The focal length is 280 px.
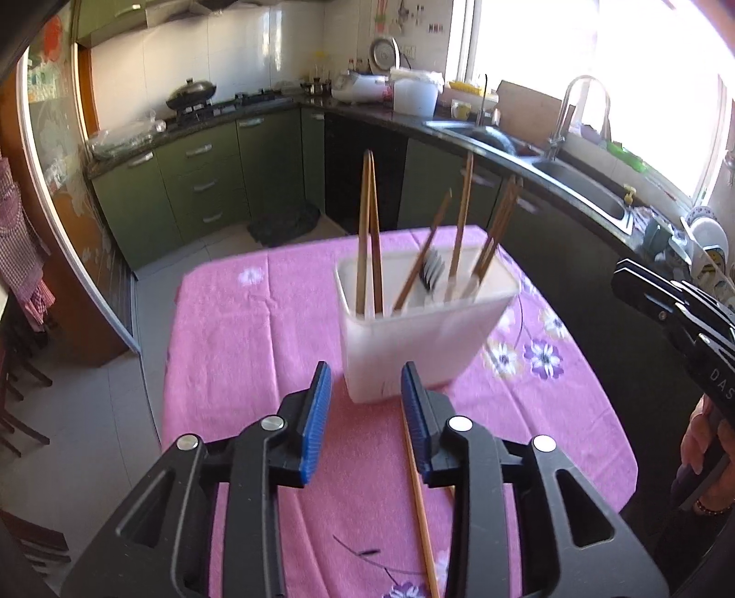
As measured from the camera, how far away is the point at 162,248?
54.30 inches

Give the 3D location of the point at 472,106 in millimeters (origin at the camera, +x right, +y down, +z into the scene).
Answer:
(522, -942, 1051)

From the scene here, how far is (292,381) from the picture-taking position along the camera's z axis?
0.309 m

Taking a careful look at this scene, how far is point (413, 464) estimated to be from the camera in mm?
248

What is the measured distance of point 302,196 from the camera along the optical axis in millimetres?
1824

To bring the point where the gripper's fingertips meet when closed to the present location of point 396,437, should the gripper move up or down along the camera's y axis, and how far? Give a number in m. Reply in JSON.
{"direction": "down", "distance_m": 0.108}

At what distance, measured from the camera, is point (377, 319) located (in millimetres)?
177

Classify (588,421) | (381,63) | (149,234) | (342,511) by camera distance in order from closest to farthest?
(342,511)
(588,421)
(381,63)
(149,234)

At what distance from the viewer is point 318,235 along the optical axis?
5.575 feet

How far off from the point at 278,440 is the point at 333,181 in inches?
61.46

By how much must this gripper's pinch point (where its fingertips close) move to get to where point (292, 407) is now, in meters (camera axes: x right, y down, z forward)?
(-0.025, 0.002, -0.040)

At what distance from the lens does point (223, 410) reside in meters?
0.275

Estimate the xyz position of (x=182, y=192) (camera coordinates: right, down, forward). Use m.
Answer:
(-1.023, -0.613, 1.256)

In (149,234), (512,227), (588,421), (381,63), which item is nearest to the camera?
(588,421)

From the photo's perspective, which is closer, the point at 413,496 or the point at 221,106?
the point at 413,496

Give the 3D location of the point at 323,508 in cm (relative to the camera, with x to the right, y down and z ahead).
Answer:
(-4.0, 19.8, 21.6)

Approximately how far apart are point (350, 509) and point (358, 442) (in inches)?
2.86

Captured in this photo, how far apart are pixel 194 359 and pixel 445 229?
19.35 inches

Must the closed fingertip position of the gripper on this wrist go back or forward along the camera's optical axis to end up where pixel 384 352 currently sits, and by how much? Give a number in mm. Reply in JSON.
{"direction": "forward", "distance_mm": 80}

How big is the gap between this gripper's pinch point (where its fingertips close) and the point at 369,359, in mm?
84

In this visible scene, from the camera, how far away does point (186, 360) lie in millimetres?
312

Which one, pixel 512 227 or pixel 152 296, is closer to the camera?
pixel 512 227

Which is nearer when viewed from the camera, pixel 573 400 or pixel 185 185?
pixel 573 400

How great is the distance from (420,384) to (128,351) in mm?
1561

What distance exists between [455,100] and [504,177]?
78.5cm

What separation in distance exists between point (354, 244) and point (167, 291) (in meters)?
1.390

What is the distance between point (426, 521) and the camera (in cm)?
20.9
